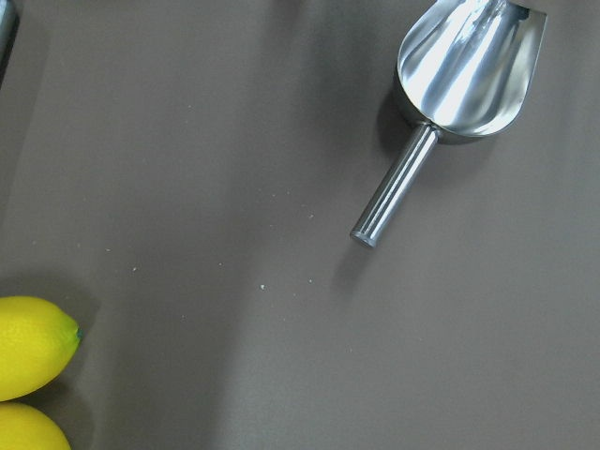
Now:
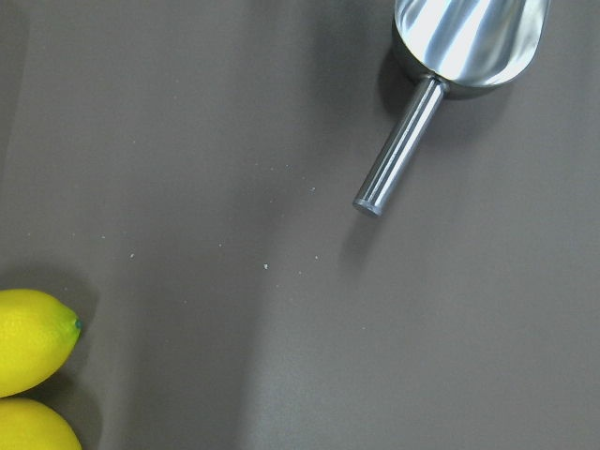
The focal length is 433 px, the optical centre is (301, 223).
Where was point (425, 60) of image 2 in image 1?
[421, 107]
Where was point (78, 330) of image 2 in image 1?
[78, 339]
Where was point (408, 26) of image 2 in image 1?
[408, 76]
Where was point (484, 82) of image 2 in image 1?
[473, 131]
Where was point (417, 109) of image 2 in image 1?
[413, 152]
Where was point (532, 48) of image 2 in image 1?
[518, 104]
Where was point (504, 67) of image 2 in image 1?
[493, 118]
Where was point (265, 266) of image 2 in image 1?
[262, 287]
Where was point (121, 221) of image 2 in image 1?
[126, 236]
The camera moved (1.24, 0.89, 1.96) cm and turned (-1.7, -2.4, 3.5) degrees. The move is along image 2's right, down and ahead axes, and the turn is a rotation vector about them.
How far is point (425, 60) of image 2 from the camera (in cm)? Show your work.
Same point in image 1: (421, 107)
Lens distortion: small
With the camera's turn undone = (421, 107) rotated by (1.7, 2.4, -3.5) degrees = (434, 84)
Shift in y = 84 − 60 = 24 px
Pixels from centre = 84 − 223 = -139 px
Depth = (focal length × move down − pixels from centre × move ahead) ÷ shift = (433 × 0.89 − (-139) × 1.96) ÷ 24 = (385.37 − (-272.44)) ÷ 24 = 657.81 ÷ 24 = 27.4 cm
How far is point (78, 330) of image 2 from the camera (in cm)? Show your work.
Same point in image 1: (78, 339)
Lens distortion: small
With the camera's turn undone = (78, 339) rotated by (1.7, 2.4, -3.5) degrees = (109, 336)
Shift in x = 109 − 78 = 31 px
Pixels from centre = 109 − 301 = -192 px
Depth = (focal length × move right − pixels from centre × move ahead) ÷ shift = (433 × 1.24 − (-192) × 1.96) ÷ 31 = (536.92 − (-376.32)) ÷ 31 = 913.24 ÷ 31 = 29.5 cm
